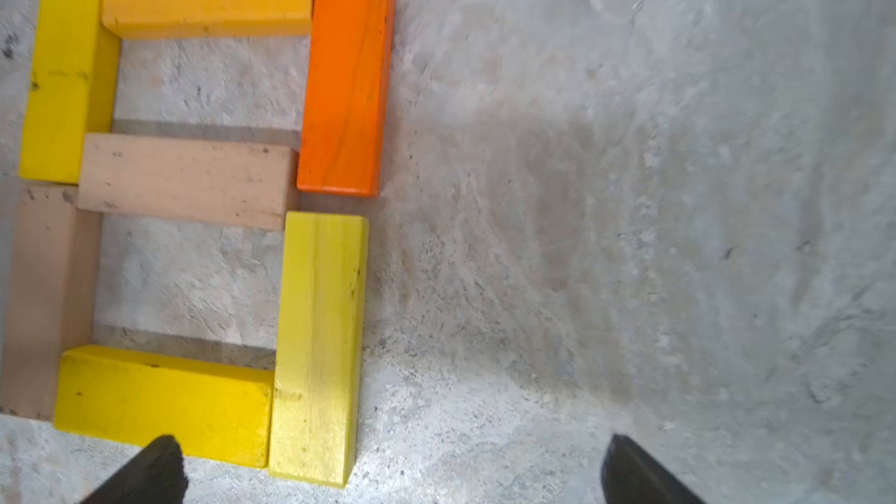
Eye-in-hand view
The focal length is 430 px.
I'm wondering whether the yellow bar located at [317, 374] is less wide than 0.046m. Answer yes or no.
yes

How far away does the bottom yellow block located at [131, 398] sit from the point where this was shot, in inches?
6.6in or so.

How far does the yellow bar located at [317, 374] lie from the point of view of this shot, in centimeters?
That's 15.7cm.

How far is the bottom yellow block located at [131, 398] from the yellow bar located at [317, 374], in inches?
Around 3.0in.

